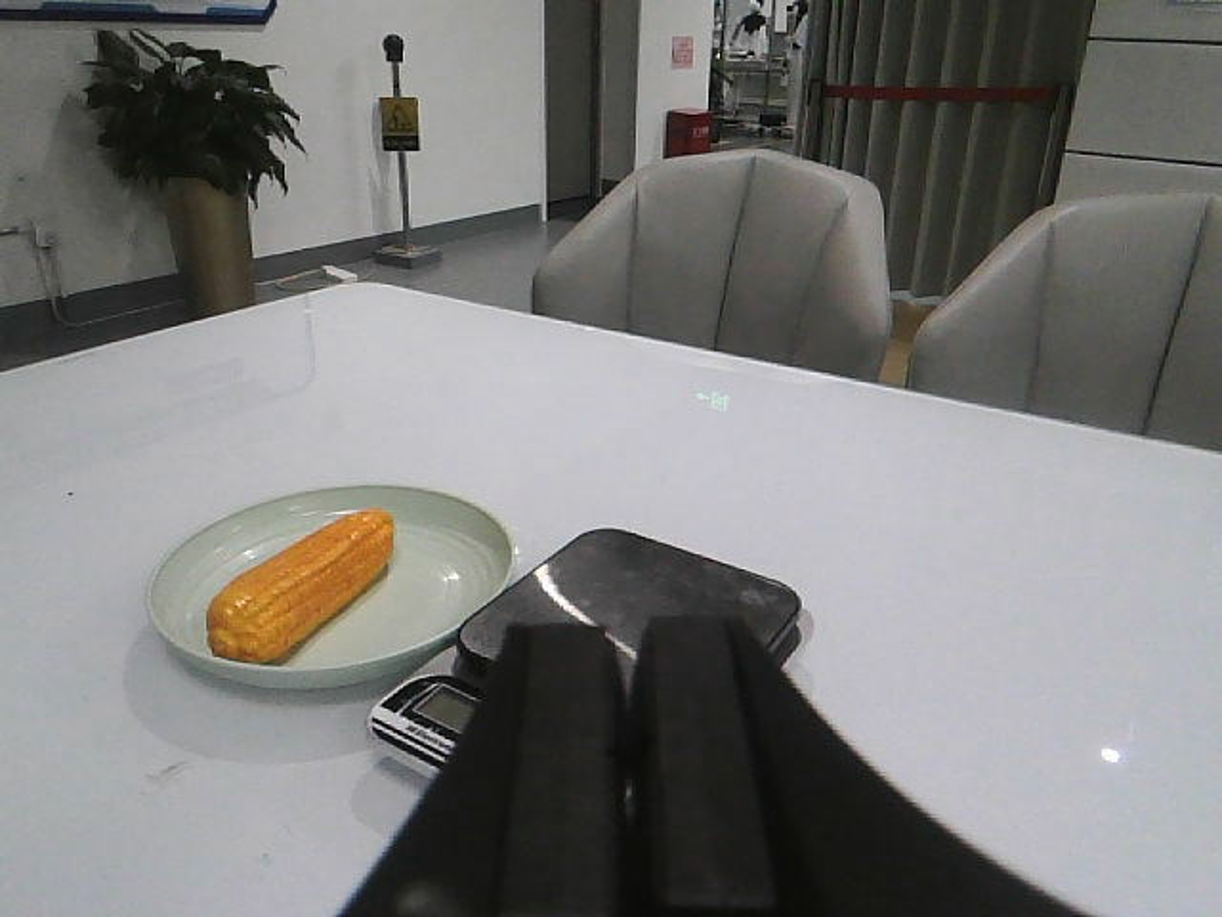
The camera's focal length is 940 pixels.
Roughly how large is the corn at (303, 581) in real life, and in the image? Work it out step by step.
Physical size ≈ 12.7 cm
Endpoints: (216, 654), (388, 512)
Apparent size = √((388 - 216)² + (654 - 512)²) = 223 px
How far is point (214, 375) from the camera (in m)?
0.897
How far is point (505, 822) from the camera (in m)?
0.078
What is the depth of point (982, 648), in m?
0.518
